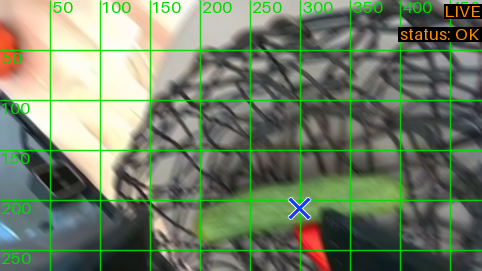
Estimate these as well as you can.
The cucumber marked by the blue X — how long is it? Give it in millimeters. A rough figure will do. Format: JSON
{"result_mm": 160}
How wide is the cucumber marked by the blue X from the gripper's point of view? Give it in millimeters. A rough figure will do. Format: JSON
{"result_mm": 33}
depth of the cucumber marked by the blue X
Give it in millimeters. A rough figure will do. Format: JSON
{"result_mm": 226}
